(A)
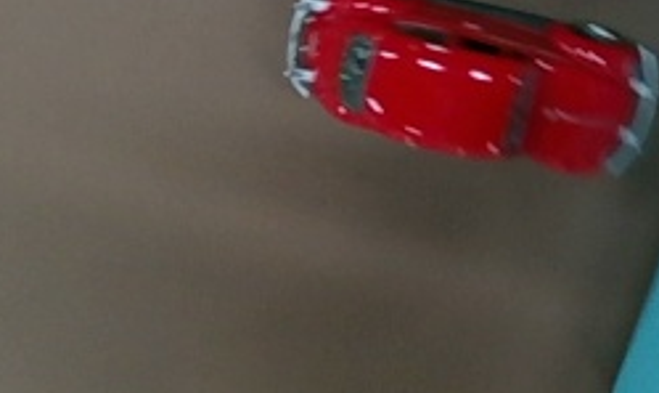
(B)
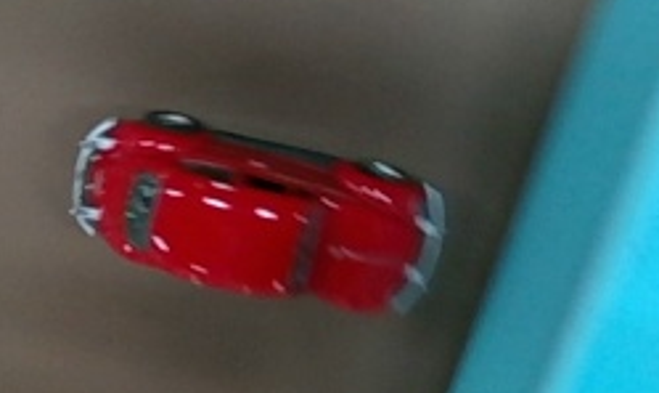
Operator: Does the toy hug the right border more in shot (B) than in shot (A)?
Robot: No.
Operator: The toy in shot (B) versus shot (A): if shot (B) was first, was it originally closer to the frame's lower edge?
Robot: Yes.
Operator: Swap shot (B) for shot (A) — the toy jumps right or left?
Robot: Right.
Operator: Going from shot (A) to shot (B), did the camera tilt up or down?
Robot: Up.
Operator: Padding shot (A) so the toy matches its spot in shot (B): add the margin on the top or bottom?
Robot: Top.
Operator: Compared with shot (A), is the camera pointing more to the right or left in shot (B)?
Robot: Right.
